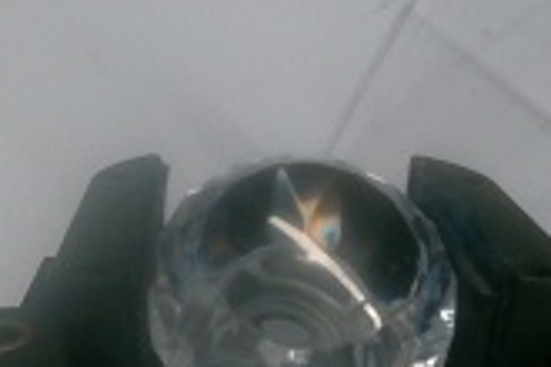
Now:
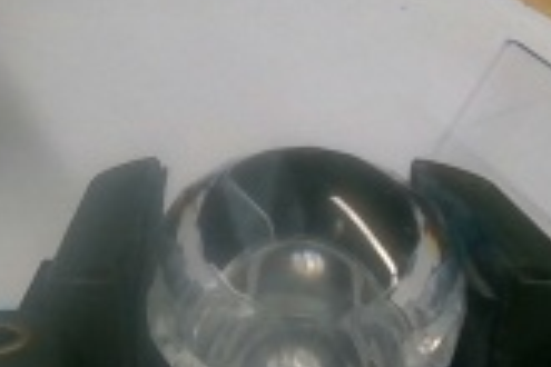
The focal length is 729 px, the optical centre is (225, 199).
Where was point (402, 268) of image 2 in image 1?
moved
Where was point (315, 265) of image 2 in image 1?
moved
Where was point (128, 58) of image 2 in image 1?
out of view
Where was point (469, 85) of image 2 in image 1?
out of view
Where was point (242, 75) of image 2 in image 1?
out of view
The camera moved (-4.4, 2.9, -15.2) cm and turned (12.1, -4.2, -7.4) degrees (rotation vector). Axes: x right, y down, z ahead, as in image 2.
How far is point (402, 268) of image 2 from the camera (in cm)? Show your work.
Match in image 1: it moved, so can't triangulate
Depth by eye ≈ 8.2 cm
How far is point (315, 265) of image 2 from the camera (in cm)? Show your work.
Match in image 1: it moved, so can't triangulate
Depth by eye ≈ 8.3 cm
